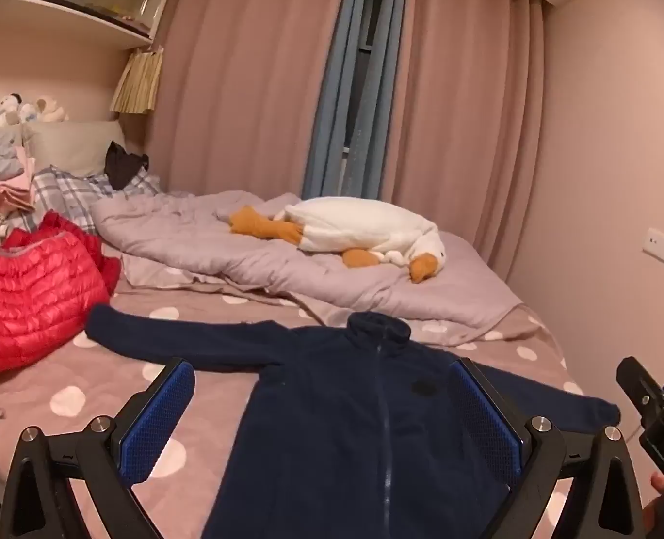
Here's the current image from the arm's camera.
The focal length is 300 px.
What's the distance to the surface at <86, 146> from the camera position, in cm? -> 96.9 cm
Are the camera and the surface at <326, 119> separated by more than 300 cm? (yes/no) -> no
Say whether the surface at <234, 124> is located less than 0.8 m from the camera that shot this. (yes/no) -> no
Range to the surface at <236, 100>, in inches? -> 54.3 in
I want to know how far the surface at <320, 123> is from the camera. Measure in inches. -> 55.1 in
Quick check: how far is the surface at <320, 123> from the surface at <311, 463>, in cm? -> 145.9 cm
